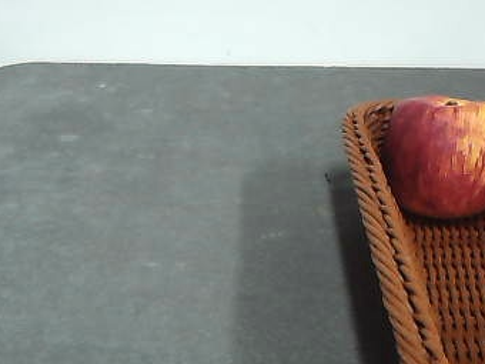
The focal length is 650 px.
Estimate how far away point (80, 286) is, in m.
0.355
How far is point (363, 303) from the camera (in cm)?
34.1
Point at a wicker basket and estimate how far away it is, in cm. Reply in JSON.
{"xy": [468, 286], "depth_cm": 33.7}
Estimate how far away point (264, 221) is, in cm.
41.5
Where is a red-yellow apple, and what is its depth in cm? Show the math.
Position in the image: (447, 143)
Edges: (445, 97), (445, 217)
Size in pixels = 217 − 97 = 120 px
Physical size ≈ 6.8 cm
Depth = focal length × physical size ÷ size in pixels = 650 × 6.8 ÷ 120 = 36.8 cm
